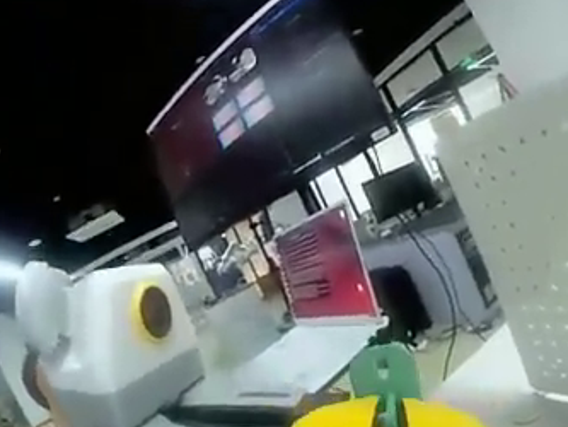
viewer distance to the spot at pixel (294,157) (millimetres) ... 655
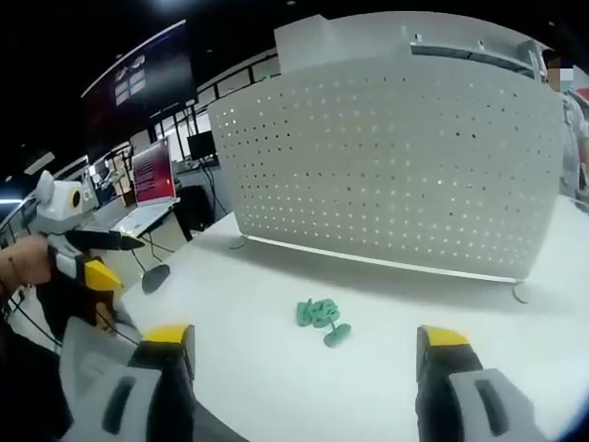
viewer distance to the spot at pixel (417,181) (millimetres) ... 279
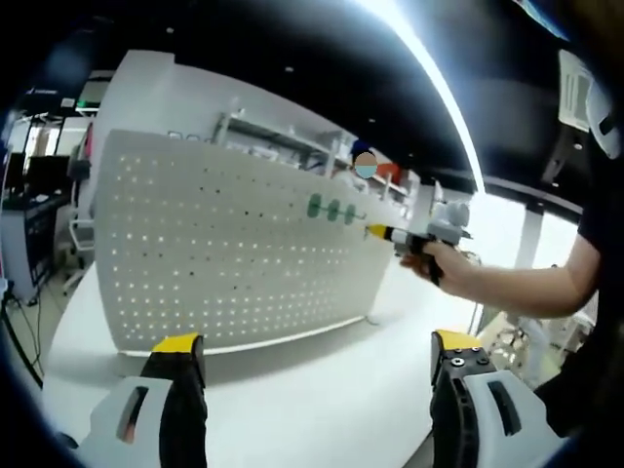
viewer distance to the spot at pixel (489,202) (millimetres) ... 3724
